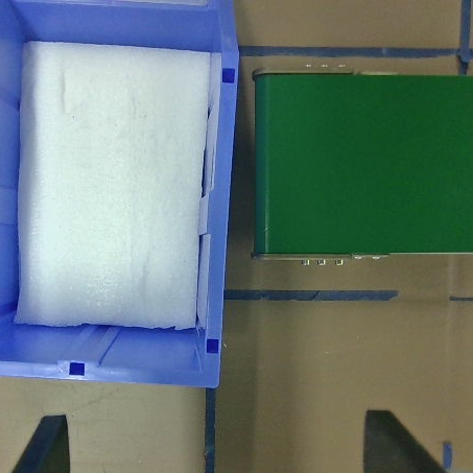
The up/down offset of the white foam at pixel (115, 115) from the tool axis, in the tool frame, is 5.9 in up.
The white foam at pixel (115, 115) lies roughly 13.5 in from the fingertips.
